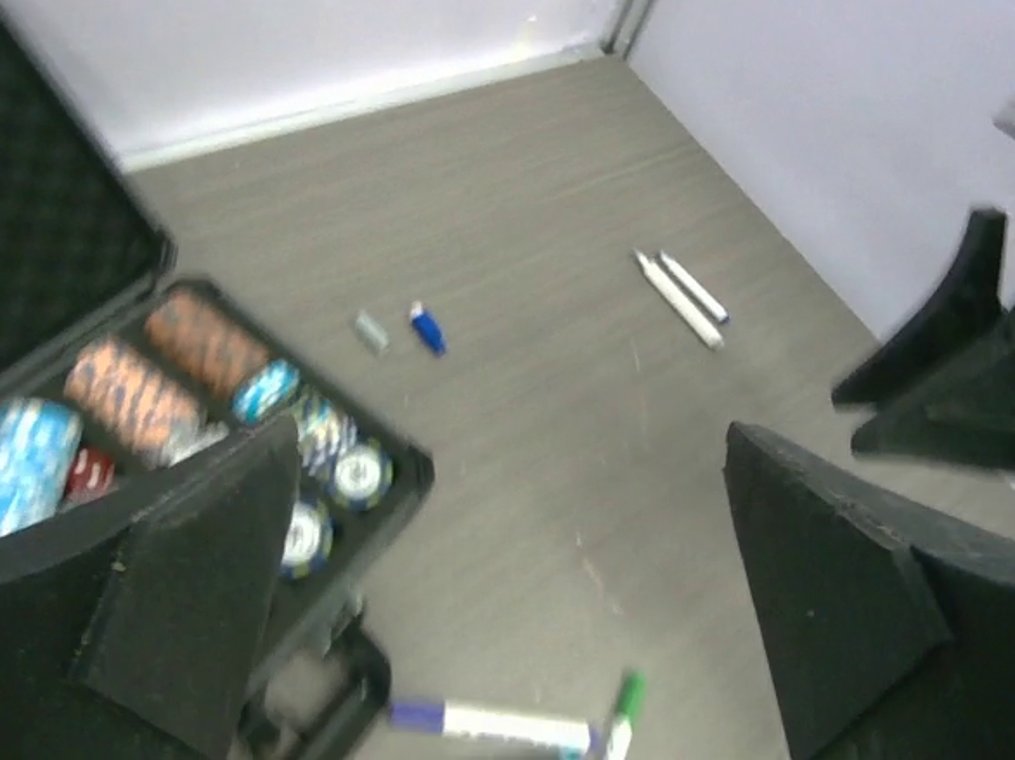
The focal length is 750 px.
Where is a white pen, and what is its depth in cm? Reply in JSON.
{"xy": [698, 322], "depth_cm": 63.6}
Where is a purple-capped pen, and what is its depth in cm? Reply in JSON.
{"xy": [449, 717], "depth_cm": 42.1}
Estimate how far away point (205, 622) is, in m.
0.106
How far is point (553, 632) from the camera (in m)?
0.470
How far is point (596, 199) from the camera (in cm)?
68.8
